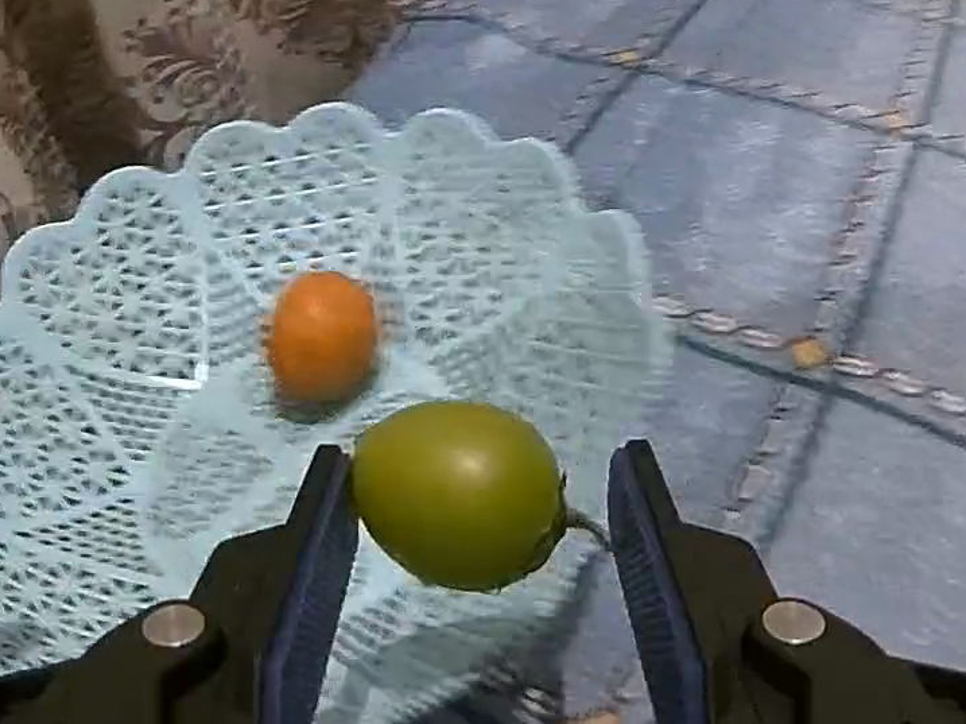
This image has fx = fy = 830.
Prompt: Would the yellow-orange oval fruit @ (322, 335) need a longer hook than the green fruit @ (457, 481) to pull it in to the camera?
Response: yes

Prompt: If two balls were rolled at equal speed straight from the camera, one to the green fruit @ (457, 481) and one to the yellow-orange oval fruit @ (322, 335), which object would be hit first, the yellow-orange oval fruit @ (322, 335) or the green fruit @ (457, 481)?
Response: the green fruit

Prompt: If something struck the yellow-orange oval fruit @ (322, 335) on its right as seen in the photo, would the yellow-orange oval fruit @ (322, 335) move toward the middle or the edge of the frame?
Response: the edge

